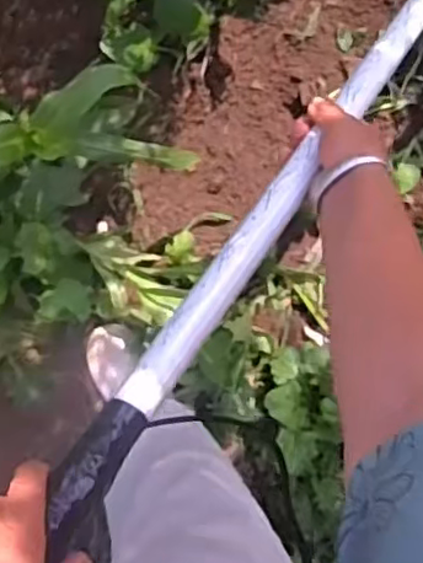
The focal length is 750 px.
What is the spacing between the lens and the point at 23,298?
3.550 feet

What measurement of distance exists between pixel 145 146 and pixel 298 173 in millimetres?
369

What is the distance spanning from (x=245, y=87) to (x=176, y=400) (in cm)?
48.9

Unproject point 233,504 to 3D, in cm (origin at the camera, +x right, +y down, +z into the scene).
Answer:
(1.9, 20.4, 73.1)

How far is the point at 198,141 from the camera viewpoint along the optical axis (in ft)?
3.794

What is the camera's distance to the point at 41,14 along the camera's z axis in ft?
3.500

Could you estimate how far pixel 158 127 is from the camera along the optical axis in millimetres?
1116

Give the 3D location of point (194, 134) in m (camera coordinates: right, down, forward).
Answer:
(-0.026, -0.231, 1.149)

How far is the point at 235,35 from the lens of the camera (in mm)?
1130

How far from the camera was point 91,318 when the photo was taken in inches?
44.47

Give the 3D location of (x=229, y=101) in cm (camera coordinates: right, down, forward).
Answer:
(2.8, -28.6, 115.8)

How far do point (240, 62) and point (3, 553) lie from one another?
0.921 m

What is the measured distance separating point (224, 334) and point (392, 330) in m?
0.668

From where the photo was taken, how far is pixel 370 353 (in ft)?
1.304

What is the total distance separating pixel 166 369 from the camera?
463 millimetres

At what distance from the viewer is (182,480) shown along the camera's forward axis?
0.808 m
